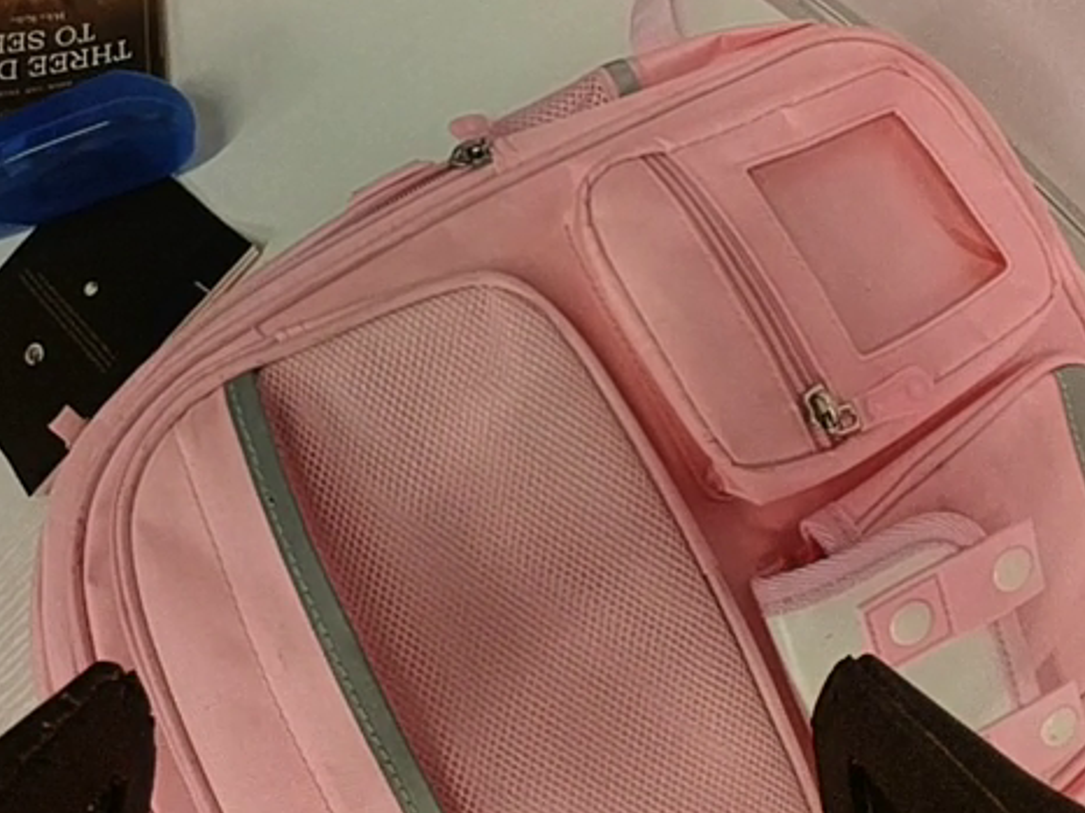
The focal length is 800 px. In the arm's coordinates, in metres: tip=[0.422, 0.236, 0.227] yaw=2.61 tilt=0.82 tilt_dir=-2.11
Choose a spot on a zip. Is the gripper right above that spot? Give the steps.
Zip: pixel (830, 418)
Spot straight below the gripper: (498, 653)
Error right in the image ≈ 0.090 m
Error up in the image ≈ 0.058 m
Image right, in the arm's axes = (cos(yaw), sin(yaw)) = (cos(2.61), sin(2.61)) = (-0.862, 0.507)
Image up, in the arm's axes = (-sin(yaw), cos(yaw)) = (-0.507, -0.862)
Move = error right · image right + error up · image up = 0.090 · (-0.862, 0.507) + 0.058 · (-0.507, -0.862) = (-0.107, -0.004) m
Goal = tip + move = (0.422, 0.236) + (-0.107, -0.004) = (0.315, 0.232) m
Distance to move = √((-0.107)² + (-0.004)²) = 0.107 m
Lined up (within 0.02 m)? 0.107 ≥ 0.02, so no
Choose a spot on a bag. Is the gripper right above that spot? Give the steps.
Bag: pixel (485, 541)
Spot straight below the gripper: (498, 653)
Error right in the image ≈ -0.003 m
Error up in the image ≈ 0.029 m
Image right, in the arm's axes = (cos(yaw), sin(yaw)) = (cos(2.61), sin(2.61)) = (-0.862, 0.507)
Image up, in the arm's axes = (-sin(yaw), cos(yaw)) = (-0.507, -0.862)
Move = error right · image right + error up · image up = -0.003 · (-0.862, 0.507) + 0.029 · (-0.507, -0.862) = (-0.012, -0.027) m
Goal = tip + move = (0.422, 0.236) + (-0.012, -0.027) = (0.410, 0.209) m
Distance to move = √((-0.012)² + (-0.027)²) = 0.030 m
Lined up (within 0.02 m)? 0.030 ≥ 0.02, so no
